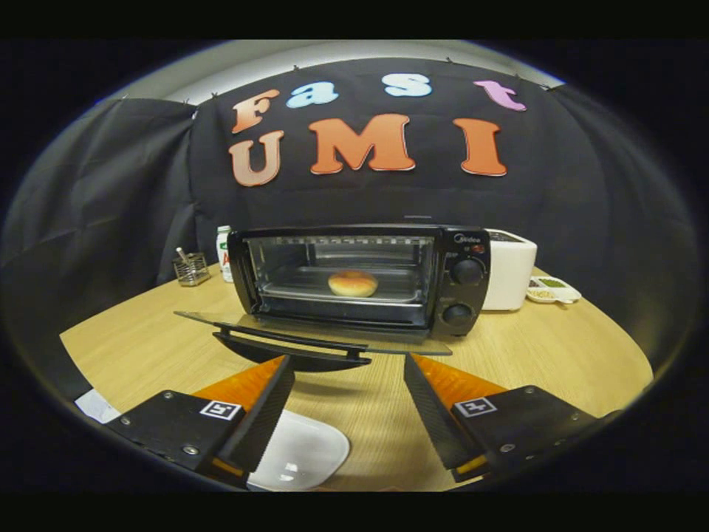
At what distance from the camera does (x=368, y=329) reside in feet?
1.152

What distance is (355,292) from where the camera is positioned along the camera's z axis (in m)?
0.362

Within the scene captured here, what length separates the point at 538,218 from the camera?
0.671 m

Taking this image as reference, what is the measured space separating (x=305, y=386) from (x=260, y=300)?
205 mm

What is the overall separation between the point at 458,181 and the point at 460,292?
0.610m

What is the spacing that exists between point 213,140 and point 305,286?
1030 mm

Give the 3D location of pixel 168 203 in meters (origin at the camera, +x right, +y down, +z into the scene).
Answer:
(-0.935, -0.376, 0.911)

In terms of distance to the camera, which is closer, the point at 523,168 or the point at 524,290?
the point at 524,290

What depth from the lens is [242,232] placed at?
0.346m

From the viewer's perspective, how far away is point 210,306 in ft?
1.724

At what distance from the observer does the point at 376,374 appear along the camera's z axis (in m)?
0.269

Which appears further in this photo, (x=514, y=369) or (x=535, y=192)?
(x=535, y=192)

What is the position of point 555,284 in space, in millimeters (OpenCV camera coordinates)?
(545, 50, 483)

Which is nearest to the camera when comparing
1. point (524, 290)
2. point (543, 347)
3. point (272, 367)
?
point (272, 367)

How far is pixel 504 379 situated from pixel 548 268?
0.788 m

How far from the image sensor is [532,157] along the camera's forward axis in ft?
1.924

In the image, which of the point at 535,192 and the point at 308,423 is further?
the point at 535,192

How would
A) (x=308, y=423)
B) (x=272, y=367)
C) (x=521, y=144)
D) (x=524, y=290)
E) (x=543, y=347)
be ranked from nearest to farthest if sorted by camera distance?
(x=272, y=367) < (x=308, y=423) < (x=543, y=347) < (x=524, y=290) < (x=521, y=144)

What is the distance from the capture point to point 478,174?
0.685m

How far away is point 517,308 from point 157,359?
67.2 cm

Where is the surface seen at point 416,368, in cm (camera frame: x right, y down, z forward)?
(3.6, 6.7, 12.4)

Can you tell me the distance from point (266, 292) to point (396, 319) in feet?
0.739

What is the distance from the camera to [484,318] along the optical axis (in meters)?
0.384
